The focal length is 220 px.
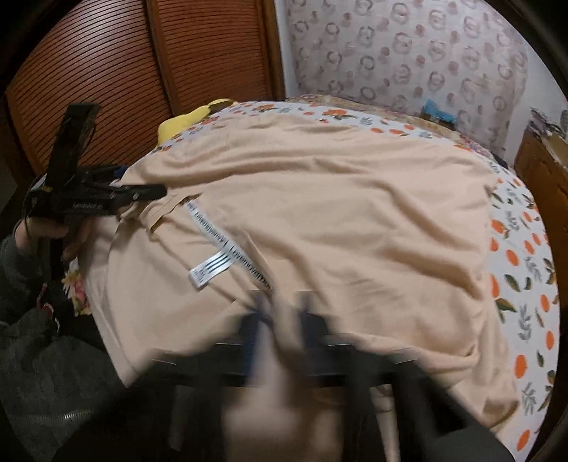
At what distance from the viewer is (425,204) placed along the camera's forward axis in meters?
0.15

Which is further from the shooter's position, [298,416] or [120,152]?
[120,152]

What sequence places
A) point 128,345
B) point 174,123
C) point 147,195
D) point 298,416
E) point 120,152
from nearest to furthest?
point 298,416 → point 128,345 → point 147,195 → point 174,123 → point 120,152

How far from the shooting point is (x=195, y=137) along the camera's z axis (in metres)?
0.30

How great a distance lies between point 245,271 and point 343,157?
0.478ft

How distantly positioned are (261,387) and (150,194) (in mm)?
187

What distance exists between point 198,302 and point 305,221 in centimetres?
9.4

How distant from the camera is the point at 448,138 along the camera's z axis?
2.680 feet

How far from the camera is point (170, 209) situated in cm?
19.0

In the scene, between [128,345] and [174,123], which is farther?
[174,123]

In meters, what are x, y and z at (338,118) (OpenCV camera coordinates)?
(0.080, -0.180, 0.277)

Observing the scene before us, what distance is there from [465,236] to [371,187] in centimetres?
9.0

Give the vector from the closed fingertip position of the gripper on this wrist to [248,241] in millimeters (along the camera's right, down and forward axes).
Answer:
(-26, -37, 24)

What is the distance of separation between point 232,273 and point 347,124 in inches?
9.79

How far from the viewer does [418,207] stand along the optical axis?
14.9 cm

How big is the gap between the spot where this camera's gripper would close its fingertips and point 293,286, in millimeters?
11

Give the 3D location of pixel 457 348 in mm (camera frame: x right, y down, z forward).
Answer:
(102, 62, 88)

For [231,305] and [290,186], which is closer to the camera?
[231,305]

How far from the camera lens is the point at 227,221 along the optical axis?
17.2cm

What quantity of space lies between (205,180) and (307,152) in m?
0.11

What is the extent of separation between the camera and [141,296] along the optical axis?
0.14m

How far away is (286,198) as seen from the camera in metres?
0.18

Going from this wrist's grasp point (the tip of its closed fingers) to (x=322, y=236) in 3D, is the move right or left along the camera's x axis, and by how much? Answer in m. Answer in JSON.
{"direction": "right", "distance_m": 0.025}

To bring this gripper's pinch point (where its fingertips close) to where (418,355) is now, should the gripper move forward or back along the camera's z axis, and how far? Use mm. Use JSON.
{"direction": "back", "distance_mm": 37}

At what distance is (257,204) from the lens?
0.587 feet

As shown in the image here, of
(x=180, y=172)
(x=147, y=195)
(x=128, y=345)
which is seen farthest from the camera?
(x=180, y=172)

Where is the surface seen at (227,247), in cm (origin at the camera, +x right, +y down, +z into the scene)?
(-4.2, 0.3, 15.7)
